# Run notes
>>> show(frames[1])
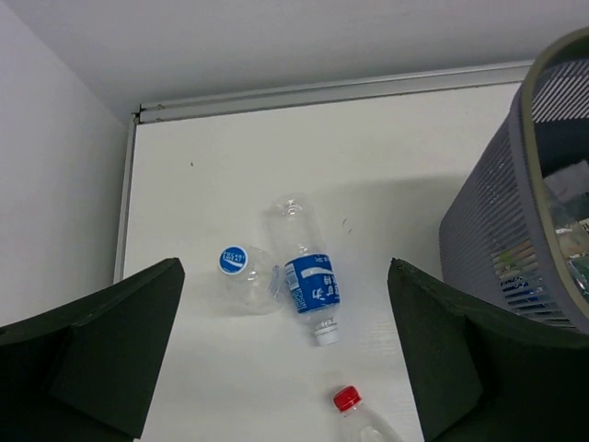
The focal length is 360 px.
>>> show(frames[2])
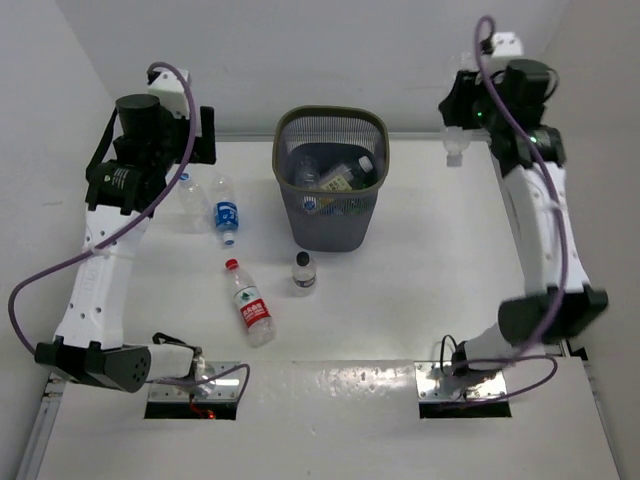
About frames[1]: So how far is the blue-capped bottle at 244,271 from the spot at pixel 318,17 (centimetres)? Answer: 42.7cm
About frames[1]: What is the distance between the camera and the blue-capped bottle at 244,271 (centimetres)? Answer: 33.4cm
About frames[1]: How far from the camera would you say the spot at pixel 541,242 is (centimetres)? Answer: 22.6cm
